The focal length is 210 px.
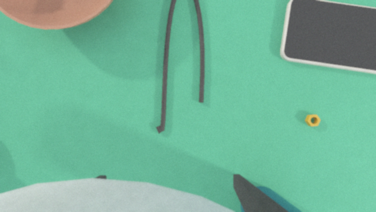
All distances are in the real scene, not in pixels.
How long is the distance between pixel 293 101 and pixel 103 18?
0.818ft

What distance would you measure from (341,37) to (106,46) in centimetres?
27.6

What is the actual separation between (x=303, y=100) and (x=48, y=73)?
30.9 centimetres

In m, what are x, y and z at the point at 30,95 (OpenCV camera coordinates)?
(-0.192, -0.013, 0.262)

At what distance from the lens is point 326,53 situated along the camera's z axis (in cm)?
24.6

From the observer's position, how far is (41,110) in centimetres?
26.2

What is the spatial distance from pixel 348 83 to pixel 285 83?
0.073 metres

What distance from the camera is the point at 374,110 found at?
0.253 meters

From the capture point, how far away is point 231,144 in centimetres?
25.7

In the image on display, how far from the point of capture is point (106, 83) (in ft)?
0.853

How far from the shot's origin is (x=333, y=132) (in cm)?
25.4

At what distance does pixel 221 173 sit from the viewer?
25.7cm

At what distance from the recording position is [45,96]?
0.262 m

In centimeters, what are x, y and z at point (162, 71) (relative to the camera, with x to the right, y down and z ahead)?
(-3.0, -4.1, 25.4)
